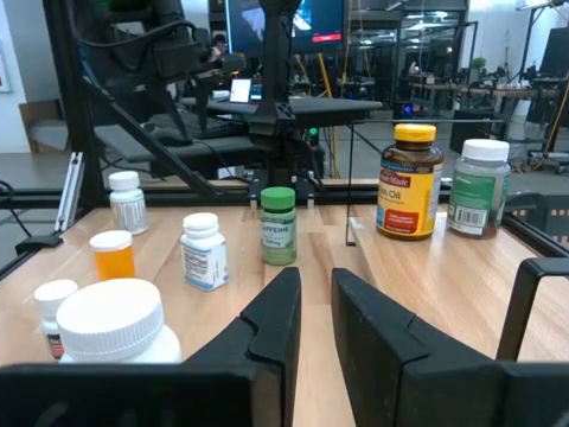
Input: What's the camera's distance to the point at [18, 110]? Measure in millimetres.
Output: approx. 4361 mm
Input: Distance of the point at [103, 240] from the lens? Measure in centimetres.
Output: approx. 43.1 cm
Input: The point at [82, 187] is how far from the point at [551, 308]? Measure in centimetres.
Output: approx. 74.1 cm
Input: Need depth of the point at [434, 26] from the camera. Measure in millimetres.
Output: approx. 4335 mm
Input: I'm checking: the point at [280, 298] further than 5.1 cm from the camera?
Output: yes
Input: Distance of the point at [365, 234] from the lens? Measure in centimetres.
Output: approx. 49.7 cm
